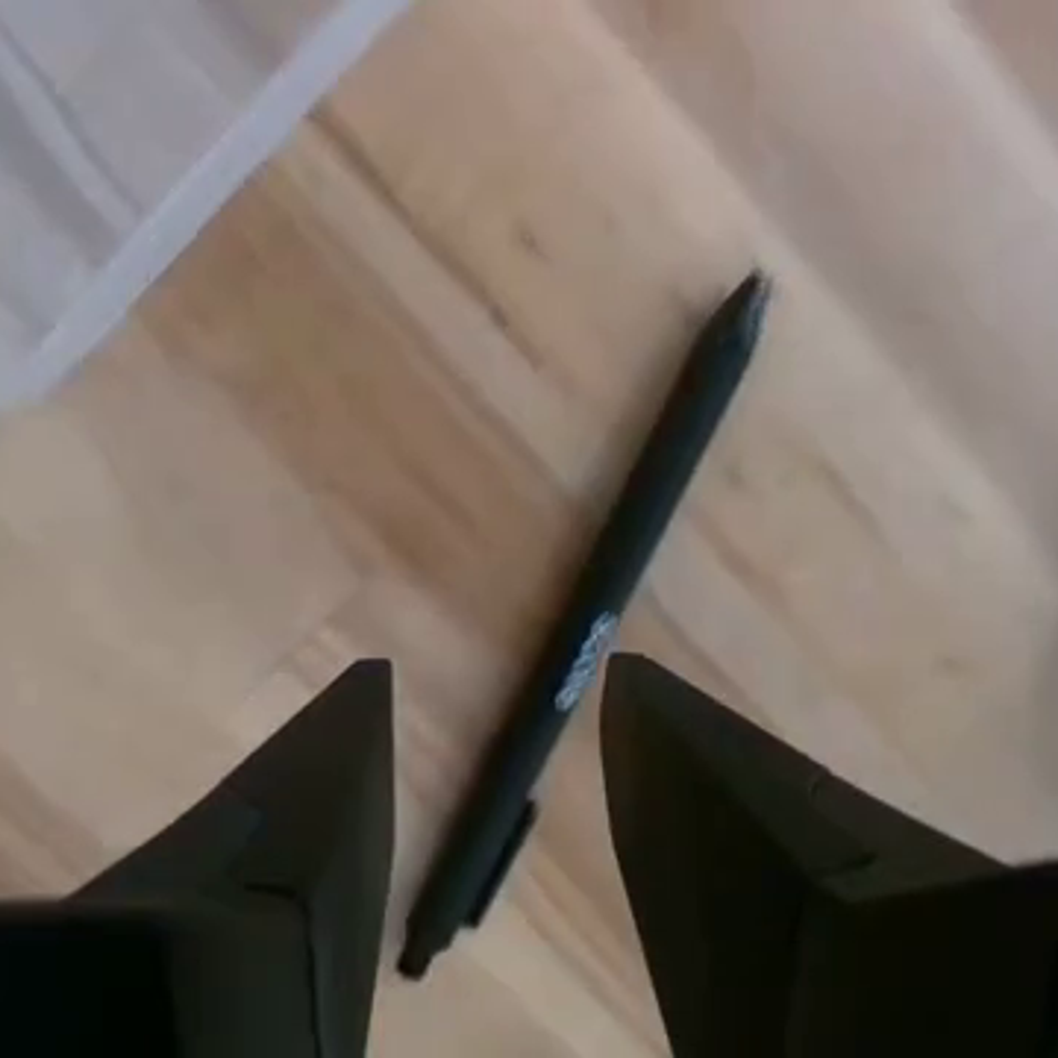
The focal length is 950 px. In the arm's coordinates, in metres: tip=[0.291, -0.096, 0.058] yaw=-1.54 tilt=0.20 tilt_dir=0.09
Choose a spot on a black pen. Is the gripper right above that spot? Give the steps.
Black pen: pixel (492, 824)
Where the gripper would land: (464, 570)
Error right in the picture ≈ 0.007 m
Error up in the picture ≈ -0.048 m
Picture right, in the arm's axes = (cos(yaw), sin(yaw)) = (cos(-1.54), sin(-1.54)) = (0.031, -1.000)
Picture up, in the arm's axes = (-sin(yaw), cos(yaw)) = (1.000, 0.031)
Move = error right * picture right + error up * picture up = 0.007 * (0.031, -1.000) + (-0.048) * (1.000, 0.031) = (-0.048, -0.008) m
New position = tip + move = (0.291, -0.096) + (-0.048, -0.008) = (0.243, -0.104) m
Distance to move = sqrt((-0.048)^2 + (-0.008)^2) = 0.049 m
Lined up (within 0.02 m)? 0.049 >= 0.02, so no
